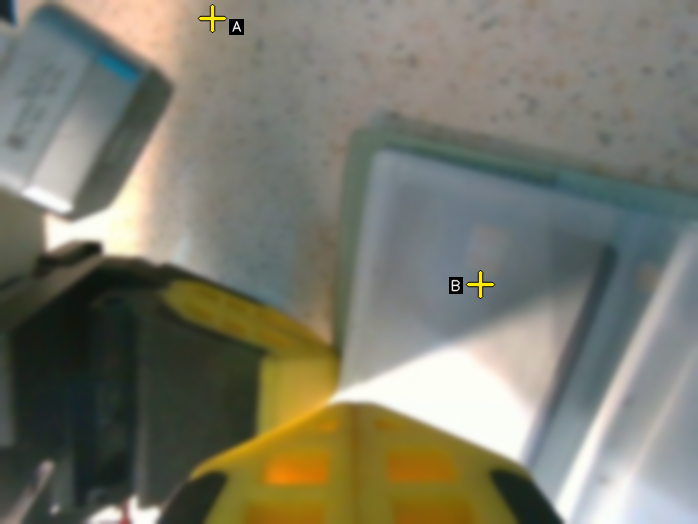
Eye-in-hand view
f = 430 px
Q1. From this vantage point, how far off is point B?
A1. About 4.0 inches.

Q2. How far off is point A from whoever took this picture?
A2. 6.9 inches.

